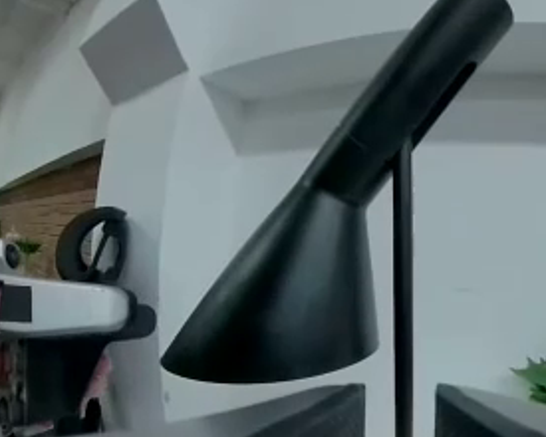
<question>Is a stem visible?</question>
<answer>yes</answer>
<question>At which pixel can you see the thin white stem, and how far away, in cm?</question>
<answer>not visible</answer>
